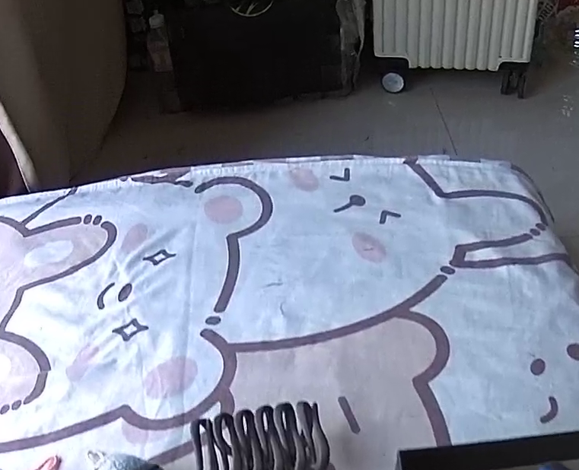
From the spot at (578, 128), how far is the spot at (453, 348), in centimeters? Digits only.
75

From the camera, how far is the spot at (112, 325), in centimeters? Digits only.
50

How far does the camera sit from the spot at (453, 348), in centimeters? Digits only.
45

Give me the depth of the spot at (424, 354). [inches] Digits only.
18

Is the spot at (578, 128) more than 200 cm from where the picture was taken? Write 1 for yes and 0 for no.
0

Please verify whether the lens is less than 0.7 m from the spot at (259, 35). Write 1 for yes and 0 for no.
0

